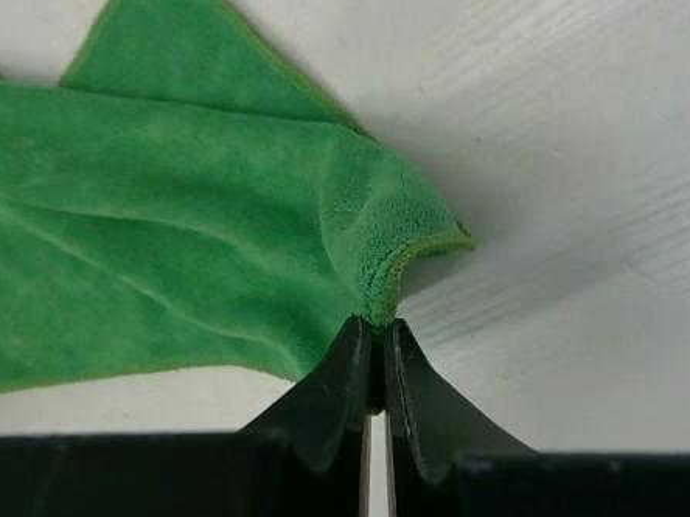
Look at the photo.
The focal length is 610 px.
**Report the depth value at point (442, 238). [centimetres]**
18.1

**Quick one: depth of point (544, 126) in centimetres?**
20.4

**Give me the depth of point (679, 205). [centimetres]**
19.4

